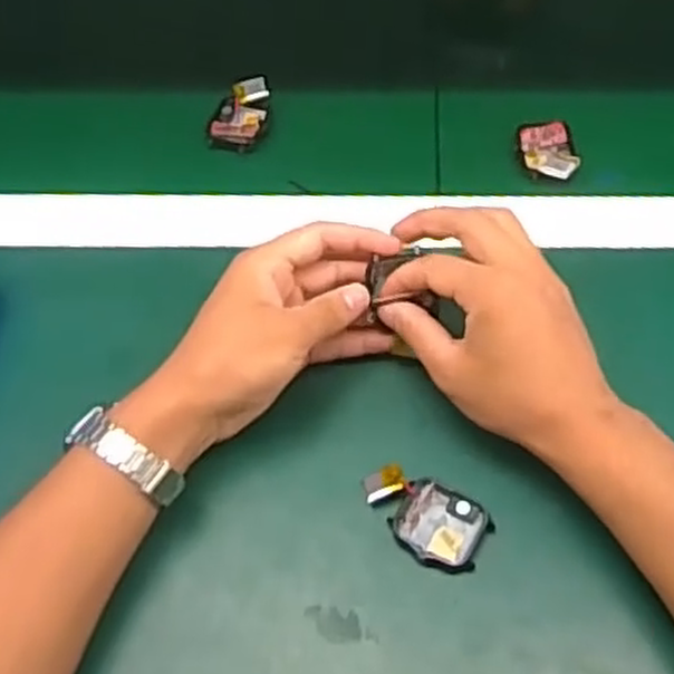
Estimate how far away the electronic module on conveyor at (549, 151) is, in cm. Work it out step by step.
Endpoints: (519, 154), (578, 154)
Real span ≈ 3.9 cm
Span in pixels = 578 - 519 = 59 px
Focal length ≈ 880 px
Depth = focal length * real span / span in pixels = 880 * 3.9 / 59 = 58.2 cm
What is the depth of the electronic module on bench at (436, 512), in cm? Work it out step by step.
Endpoints: (365, 483), (481, 544)
Real span ≈ 6.8 cm
Span in pixels = sqrt((481 - 365)^2 + (544 - 483)^2) = 131 px
Depth = focal length * real span / span in pixels = 880 * 6.8 / 131 = 45.7 cm
